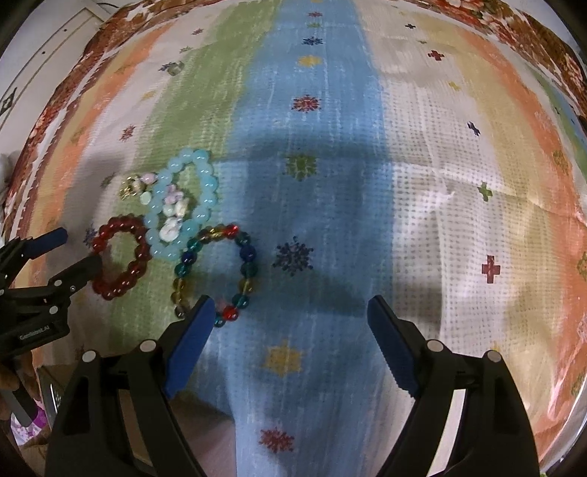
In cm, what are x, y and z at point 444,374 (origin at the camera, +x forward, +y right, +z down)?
(5.3, 4.9, 4.4)

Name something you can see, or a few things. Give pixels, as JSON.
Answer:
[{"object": "multicolour bracelet", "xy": [216, 273]}]

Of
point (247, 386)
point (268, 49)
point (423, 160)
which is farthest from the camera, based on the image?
point (268, 49)

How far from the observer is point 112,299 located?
0.454ft

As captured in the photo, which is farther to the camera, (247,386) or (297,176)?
(297,176)

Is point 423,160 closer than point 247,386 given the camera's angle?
No

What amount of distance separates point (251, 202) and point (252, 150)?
0.130 feet

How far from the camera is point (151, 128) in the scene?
177 millimetres

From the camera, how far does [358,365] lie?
0.363 feet

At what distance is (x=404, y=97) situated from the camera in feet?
0.489

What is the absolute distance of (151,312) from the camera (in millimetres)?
134

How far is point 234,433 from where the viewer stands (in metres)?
0.105

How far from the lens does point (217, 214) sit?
5.69 inches

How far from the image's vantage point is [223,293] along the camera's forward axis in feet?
0.432

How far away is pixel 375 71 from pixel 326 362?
0.233 metres

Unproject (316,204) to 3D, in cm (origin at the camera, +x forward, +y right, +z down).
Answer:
(13.8, 1.4, -2.1)

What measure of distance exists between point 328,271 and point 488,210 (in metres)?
0.131

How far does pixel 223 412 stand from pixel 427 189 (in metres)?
0.197
